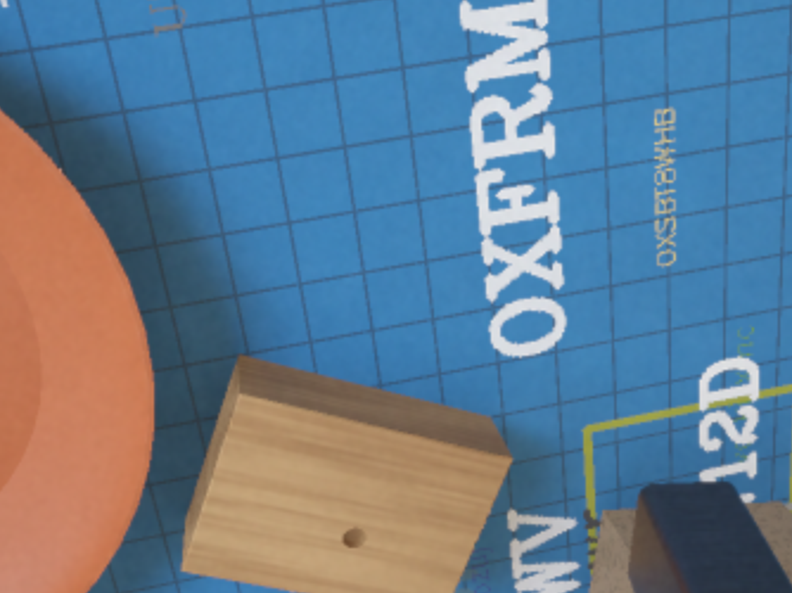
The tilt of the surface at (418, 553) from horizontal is 0 degrees.
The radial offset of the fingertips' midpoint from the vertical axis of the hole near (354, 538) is 2.6 inches.
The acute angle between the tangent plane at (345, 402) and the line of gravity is 0 degrees.
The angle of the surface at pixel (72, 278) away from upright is 61 degrees.
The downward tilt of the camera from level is 67 degrees.
